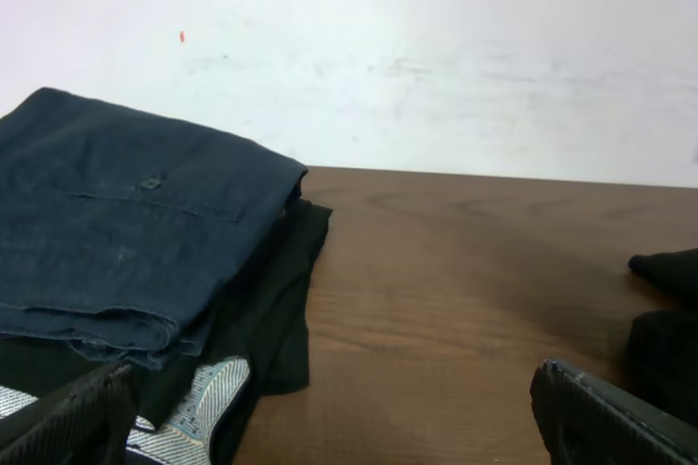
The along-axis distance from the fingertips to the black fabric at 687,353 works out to 182 millimetres.
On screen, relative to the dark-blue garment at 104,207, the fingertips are lower.
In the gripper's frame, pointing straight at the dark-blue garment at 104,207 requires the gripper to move down.
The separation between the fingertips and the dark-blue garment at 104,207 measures 239 millimetres.
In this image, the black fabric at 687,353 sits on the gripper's right.
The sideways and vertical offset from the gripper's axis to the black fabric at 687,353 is 276 millimetres to the right and 157 millimetres down.
